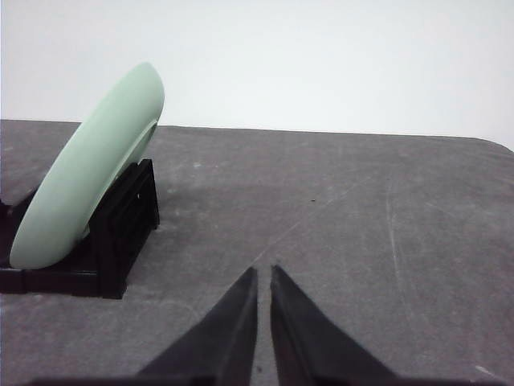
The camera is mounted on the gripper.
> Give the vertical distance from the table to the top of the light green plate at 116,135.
about 17.0 centimeters
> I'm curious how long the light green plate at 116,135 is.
about 17.3 centimeters
